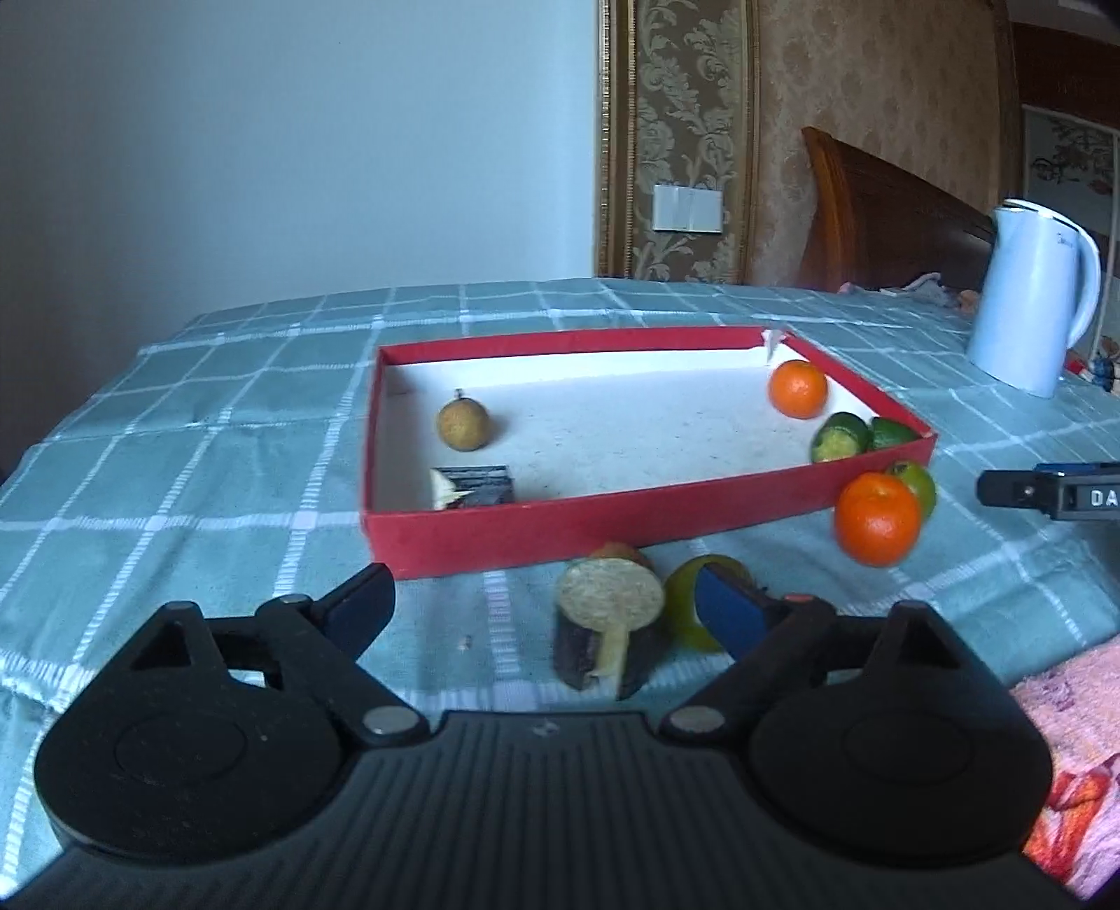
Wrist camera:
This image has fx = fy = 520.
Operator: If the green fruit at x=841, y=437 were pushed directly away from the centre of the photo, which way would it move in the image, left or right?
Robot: Right.
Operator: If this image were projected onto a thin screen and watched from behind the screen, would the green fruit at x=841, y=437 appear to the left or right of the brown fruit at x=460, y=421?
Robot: Left.
